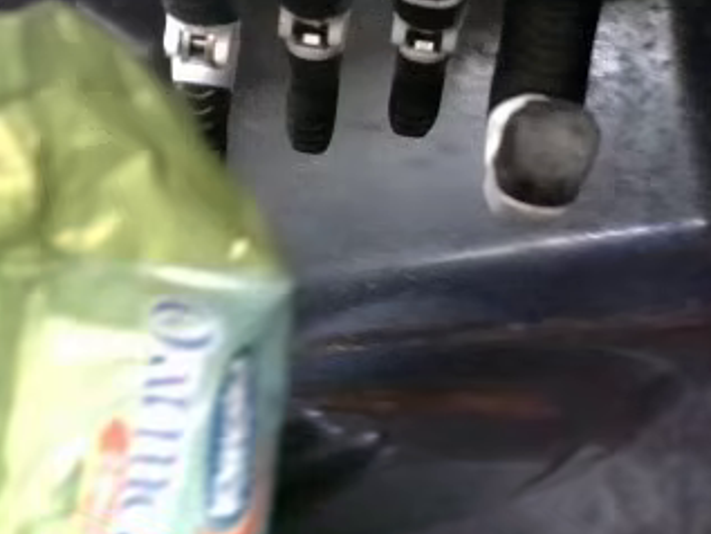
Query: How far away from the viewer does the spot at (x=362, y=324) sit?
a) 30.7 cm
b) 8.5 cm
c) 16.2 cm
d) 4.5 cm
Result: a
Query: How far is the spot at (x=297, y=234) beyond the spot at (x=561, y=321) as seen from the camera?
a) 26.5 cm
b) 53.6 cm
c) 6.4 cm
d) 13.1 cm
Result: c
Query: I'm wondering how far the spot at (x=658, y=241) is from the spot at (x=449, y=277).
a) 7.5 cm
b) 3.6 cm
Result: a
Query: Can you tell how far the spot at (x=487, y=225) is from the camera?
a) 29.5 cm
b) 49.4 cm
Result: a
